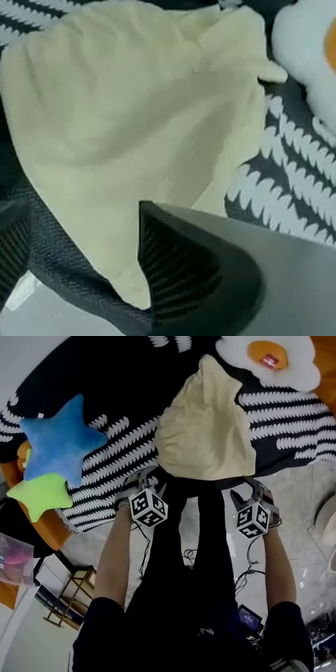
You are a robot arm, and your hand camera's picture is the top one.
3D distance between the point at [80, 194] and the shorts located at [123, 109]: 110 millimeters.
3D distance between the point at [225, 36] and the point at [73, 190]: 309 millimeters.
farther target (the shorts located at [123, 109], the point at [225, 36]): The point at [225, 36].
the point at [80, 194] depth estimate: 202 millimeters.
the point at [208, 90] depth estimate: 246 millimeters.
